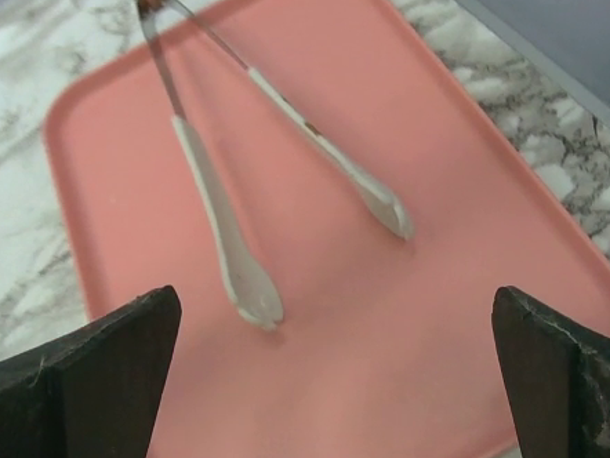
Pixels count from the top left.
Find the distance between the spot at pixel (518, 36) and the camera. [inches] Around 12.3 inches
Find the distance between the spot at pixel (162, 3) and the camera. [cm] Around 38.5 centimeters
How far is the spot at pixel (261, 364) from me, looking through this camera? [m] Around 0.254 meters
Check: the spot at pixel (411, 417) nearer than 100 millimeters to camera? No
